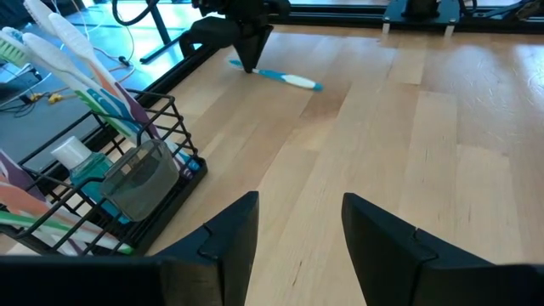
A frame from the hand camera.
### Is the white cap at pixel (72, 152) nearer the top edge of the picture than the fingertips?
Yes.

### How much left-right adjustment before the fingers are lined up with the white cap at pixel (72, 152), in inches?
I'd say 7.2 inches to the left.

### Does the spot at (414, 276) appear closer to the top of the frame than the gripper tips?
No.

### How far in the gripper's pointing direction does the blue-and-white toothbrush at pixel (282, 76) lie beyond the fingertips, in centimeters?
37.1 centimeters more.

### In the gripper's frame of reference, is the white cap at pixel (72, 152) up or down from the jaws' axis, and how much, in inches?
You'd move 0.8 inches down.

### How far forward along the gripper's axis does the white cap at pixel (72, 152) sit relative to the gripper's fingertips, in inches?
Approx. 4.8 inches.

